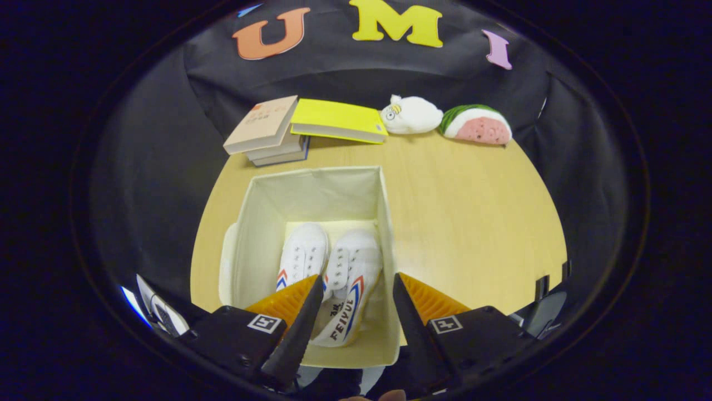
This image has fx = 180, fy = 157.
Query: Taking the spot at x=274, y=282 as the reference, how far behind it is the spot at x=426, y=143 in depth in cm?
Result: 24cm.
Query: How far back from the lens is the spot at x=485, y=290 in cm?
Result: 26cm.
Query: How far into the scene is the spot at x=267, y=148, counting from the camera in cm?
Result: 39cm.
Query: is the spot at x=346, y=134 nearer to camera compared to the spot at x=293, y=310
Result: No.
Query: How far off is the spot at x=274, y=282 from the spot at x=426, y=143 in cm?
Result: 57cm.
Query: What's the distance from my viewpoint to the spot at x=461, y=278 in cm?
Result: 28cm.
